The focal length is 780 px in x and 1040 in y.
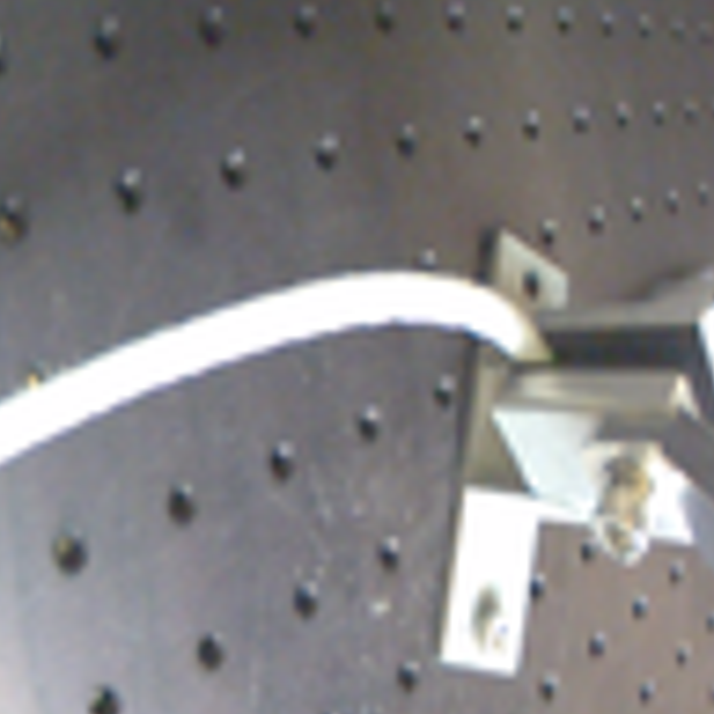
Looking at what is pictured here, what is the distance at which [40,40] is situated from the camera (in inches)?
5.61

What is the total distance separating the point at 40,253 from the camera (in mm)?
141

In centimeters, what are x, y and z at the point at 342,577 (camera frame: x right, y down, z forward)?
(-0.3, 3.8, 17.6)

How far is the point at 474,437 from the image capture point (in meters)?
0.20

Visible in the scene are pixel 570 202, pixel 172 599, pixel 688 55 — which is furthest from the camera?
pixel 688 55

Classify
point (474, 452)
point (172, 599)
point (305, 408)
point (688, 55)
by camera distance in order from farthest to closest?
point (688, 55)
point (474, 452)
point (305, 408)
point (172, 599)

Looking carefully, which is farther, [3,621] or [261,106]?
[261,106]

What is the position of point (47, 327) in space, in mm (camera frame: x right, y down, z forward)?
(-59, -5, 141)

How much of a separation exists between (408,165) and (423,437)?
0.05 meters

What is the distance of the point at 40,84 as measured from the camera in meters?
0.14

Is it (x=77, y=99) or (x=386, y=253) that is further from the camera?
(x=386, y=253)

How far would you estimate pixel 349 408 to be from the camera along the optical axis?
0.18 m

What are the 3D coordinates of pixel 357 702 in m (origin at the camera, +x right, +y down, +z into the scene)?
(0.000, 0.061, 0.177)

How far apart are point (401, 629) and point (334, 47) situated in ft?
0.35

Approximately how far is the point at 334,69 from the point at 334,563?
8.7cm

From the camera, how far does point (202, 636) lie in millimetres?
156

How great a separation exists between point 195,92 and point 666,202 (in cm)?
18.2

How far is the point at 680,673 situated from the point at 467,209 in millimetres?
153

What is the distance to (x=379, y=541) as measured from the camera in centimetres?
18.3

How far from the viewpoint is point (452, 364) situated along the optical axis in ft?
0.66

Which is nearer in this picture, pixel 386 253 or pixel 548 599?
pixel 386 253

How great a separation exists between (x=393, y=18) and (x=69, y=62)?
0.09m

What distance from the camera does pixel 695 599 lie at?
0.27m
